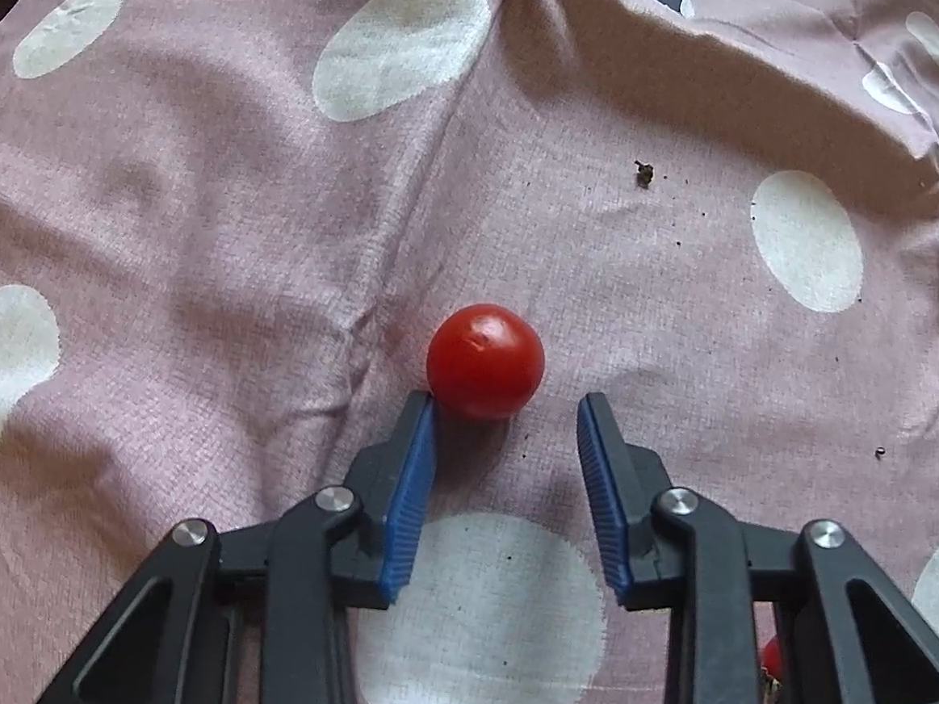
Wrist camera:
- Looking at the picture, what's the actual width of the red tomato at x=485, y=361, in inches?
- 1.1 inches.
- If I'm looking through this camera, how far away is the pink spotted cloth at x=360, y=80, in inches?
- 5.8 inches.
